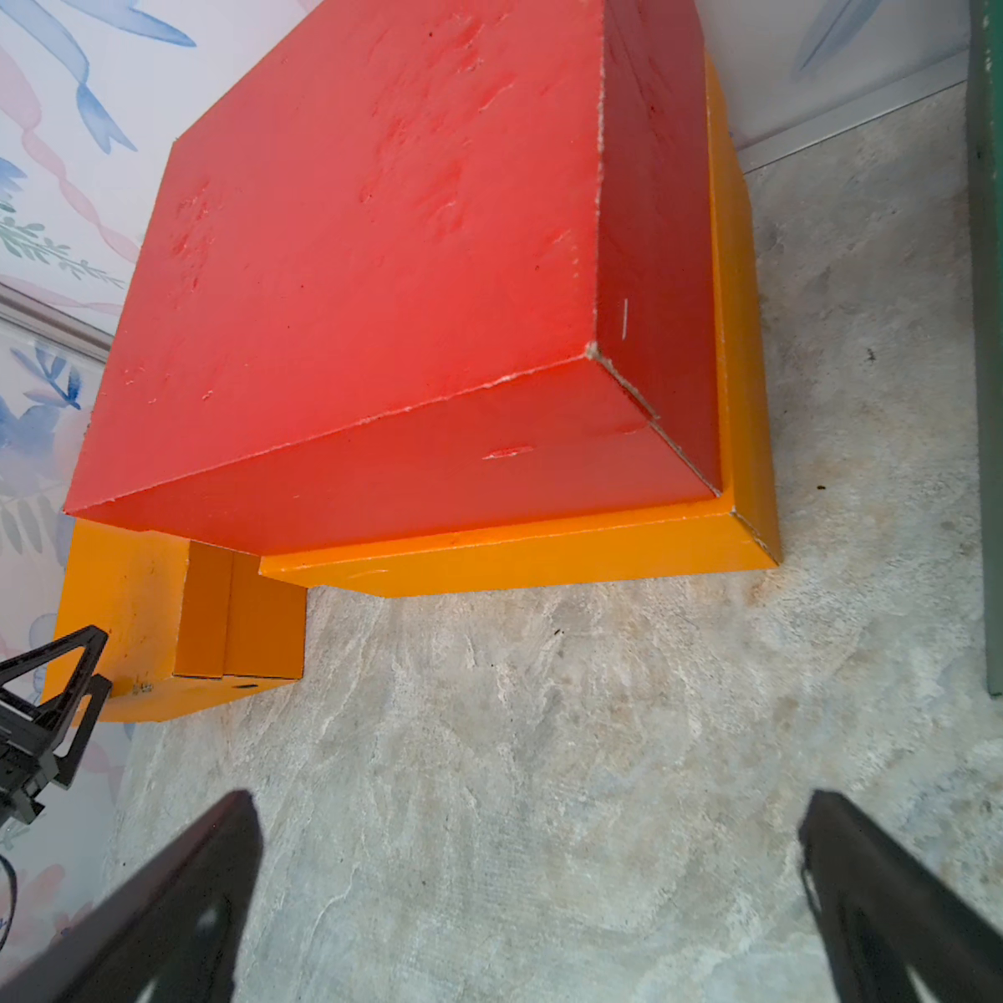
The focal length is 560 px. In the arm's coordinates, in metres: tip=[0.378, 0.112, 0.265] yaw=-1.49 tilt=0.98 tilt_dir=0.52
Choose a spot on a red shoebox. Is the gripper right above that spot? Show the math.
Red shoebox: pixel (417, 339)
Going straight down, the gripper lands at: (805, 773)
Error right in the picture ~ -0.057 m
Error up in the picture ~ 0.121 m
Picture right, in the arm's axes = (cos(yaw), sin(yaw)) = (cos(-1.49), sin(-1.49)) = (0.081, -0.997)
Picture up, in the arm's axes = (-sin(yaw), cos(yaw)) = (0.997, 0.081)
Move = error right * picture right + error up * picture up = -0.057 * (0.081, -0.997) + 0.121 * (0.997, 0.081) = (0.116, 0.067) m
Goal = tip + move = (0.378, 0.112) + (0.116, 0.067) = (0.494, 0.179) m
Length of the move = sqrt(0.116**2 + 0.067**2) = 0.134 m
Lined up (within 0.02 m)? 0.134 >= 0.02, so no
